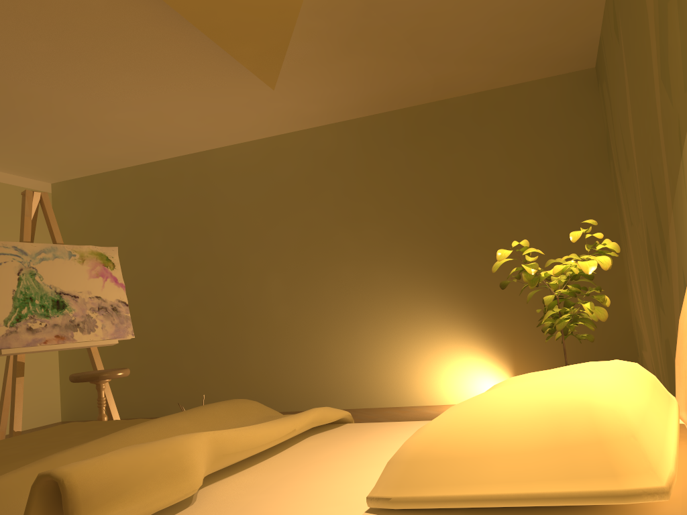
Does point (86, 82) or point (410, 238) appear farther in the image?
point (410, 238)

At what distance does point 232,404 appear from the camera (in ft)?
6.37

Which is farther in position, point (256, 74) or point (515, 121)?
point (515, 121)

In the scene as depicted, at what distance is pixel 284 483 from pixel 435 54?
331 cm

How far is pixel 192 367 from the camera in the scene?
5.39m

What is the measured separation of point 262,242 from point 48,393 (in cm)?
264

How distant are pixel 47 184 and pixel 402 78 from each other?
12.9 feet

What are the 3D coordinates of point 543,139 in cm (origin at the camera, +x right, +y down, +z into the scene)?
(151, -89, 449)

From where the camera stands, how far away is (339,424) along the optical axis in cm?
192

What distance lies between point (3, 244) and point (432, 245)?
3.04 m

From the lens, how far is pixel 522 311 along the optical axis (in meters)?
4.46

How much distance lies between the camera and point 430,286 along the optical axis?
4706 millimetres

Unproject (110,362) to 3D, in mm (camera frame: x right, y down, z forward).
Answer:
(-2236, 1007, 5706)

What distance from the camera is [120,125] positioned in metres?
4.67

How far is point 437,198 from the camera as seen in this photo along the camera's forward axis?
4.73 metres

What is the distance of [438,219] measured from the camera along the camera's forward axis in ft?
15.5

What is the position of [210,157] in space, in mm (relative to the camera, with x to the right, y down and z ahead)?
(-1227, -924, 5484)

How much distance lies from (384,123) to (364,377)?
6.86 feet

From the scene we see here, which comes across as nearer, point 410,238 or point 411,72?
point 411,72

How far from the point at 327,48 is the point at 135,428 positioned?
2816 mm

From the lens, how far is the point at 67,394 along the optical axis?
5.85 metres

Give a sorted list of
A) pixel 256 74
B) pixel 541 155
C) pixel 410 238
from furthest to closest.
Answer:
pixel 410 238, pixel 541 155, pixel 256 74

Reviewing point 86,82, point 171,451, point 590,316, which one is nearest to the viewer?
point 171,451
